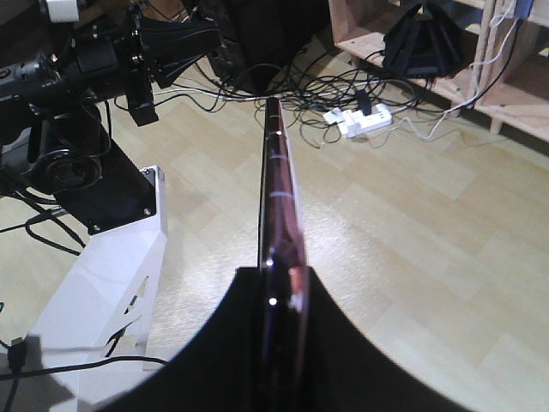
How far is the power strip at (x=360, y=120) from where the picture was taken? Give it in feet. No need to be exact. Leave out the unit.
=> 5
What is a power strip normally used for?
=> Plugging in several electrical devices
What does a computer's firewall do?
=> Blocks unwanted network traffic
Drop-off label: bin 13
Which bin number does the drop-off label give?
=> The drop-off label gives bin 13.
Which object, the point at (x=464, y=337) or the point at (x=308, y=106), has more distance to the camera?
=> point at (x=308, y=106)
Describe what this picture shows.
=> A camera view looks down at a pale wood-look floor with tangled cables on it, a wooden structure at the upper right, black and white equipment on the left, and a long dark shape rising up the middle.
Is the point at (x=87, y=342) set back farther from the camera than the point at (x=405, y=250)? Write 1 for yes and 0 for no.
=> 0
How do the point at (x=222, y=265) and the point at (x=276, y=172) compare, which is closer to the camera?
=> point at (x=276, y=172)
